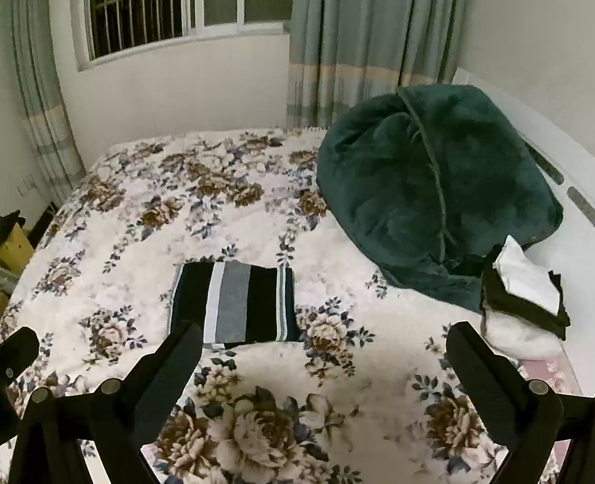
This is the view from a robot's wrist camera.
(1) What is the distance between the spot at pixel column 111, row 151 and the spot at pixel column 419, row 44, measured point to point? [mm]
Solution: My estimate is 1883 mm.
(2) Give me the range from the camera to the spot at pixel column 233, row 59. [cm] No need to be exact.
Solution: That's 144 cm.
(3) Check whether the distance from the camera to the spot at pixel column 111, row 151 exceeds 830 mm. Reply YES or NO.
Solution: YES
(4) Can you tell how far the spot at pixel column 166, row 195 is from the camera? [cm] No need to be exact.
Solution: Somewhere near 111 cm.
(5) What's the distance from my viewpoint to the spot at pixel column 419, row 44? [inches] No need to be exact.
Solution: 51 in.
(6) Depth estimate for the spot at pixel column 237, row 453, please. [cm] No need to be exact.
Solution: Maybe 49 cm.
